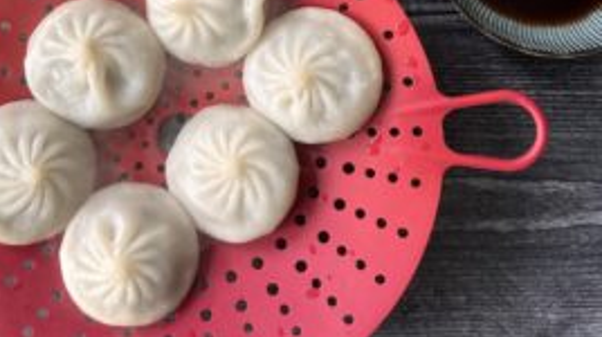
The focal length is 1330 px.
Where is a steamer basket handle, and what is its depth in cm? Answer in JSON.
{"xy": [499, 160], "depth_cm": 50.2}
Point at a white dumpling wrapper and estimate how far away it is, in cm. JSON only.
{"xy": [23, 174], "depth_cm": 52.8}
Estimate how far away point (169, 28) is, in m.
0.545
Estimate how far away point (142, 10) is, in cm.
56.6
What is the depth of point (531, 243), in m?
0.564
